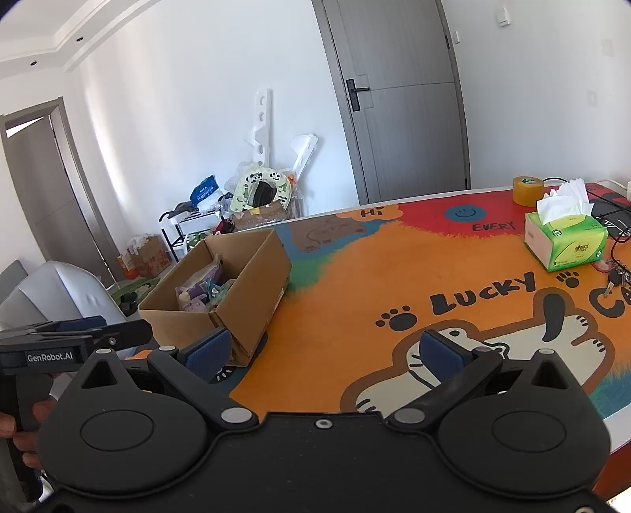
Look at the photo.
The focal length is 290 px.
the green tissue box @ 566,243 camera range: 32 cm
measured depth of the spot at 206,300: 42 cm
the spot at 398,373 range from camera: 30 cm
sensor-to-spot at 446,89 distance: 166 cm
